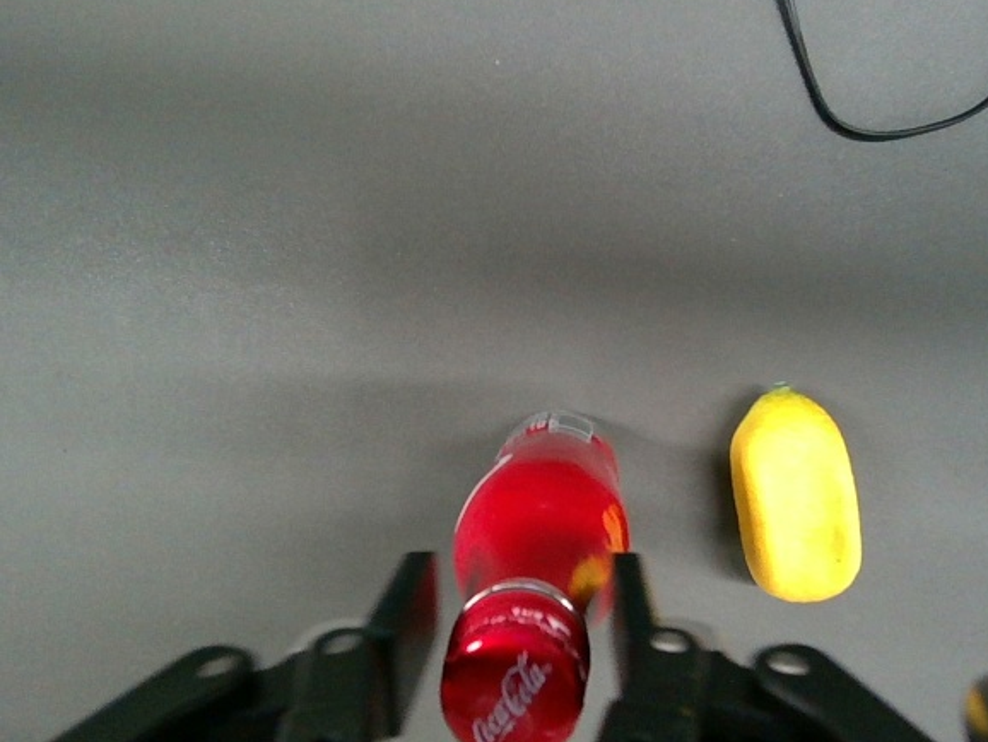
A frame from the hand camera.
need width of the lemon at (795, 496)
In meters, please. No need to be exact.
0.05 meters.
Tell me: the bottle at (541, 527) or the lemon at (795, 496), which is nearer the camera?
The bottle.
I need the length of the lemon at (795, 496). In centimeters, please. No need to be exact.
8 centimeters.
